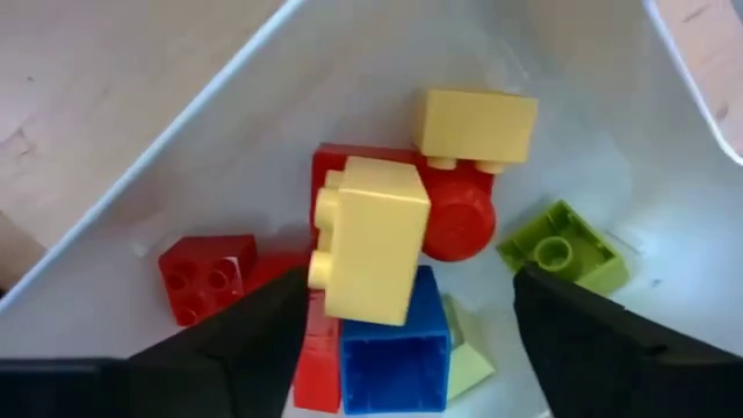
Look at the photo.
Input: An instruction says 'move ___ from the yellow block @ x=369, y=242 to reach the light green block @ x=565, y=246' in the camera's view. Which word would make it wrong, right or left?
Output: Left.
Input: Which direction, left or right, would the yellow block @ x=369, y=242 need to go to end up on the other side of the light green block @ x=565, y=246 as seen by the camera?
Output: Right.
Input: Suppose a leash fixed at the camera lets a toy go as far as the light green block @ x=565, y=246 at most. Could the toy get to the yellow block @ x=369, y=242?
Output: Yes.
Input: Would a student be correct in claiming the camera is closer to the yellow block @ x=369, y=242 than to the light green block @ x=565, y=246?
Output: Yes.
